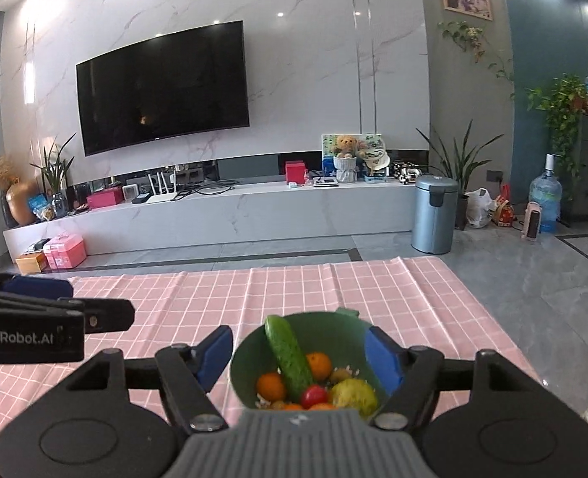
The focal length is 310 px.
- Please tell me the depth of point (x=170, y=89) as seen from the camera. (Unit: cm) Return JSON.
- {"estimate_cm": 171.7}
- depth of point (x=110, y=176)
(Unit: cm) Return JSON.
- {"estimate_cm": 201.0}
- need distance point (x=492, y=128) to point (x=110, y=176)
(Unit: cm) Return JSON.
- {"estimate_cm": 286.2}
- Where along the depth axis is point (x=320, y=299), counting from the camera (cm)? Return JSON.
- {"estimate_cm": 59.6}
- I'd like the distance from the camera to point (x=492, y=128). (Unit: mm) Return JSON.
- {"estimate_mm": 1915}
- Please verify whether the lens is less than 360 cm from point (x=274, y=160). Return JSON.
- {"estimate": true}
